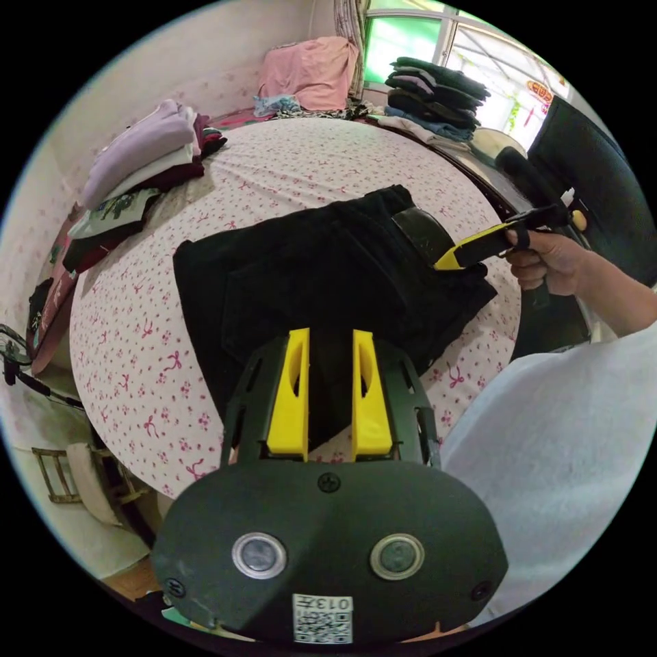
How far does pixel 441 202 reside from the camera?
362 mm

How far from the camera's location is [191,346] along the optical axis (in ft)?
0.743

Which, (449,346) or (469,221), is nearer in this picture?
(449,346)

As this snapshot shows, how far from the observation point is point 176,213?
0.320 m

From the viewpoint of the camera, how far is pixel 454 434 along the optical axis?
0.665ft

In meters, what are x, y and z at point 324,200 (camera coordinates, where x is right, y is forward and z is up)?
(-0.014, 0.327, 0.260)

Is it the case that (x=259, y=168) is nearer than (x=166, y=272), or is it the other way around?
(x=166, y=272)

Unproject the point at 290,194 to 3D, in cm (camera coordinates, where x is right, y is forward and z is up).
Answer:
(-8.5, 33.3, 28.8)

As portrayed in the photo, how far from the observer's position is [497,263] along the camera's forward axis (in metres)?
0.307

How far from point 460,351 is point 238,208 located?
1.550ft

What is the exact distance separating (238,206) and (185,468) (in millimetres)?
464

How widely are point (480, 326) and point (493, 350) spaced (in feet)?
0.152

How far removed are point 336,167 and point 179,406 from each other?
59.0 centimetres

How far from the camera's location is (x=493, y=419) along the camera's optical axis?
0.649ft

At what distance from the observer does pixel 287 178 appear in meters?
0.356

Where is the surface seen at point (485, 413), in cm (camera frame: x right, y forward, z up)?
(21.3, 20.3, -10.9)

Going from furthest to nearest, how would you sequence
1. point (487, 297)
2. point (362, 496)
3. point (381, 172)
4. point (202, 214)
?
point (381, 172) > point (202, 214) > point (487, 297) > point (362, 496)

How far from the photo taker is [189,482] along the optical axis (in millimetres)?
167

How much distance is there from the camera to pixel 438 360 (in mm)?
235

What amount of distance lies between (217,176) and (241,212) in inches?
9.57

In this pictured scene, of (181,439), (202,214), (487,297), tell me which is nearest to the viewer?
(181,439)

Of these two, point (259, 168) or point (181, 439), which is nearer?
point (181, 439)

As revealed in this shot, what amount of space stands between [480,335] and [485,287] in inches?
2.94
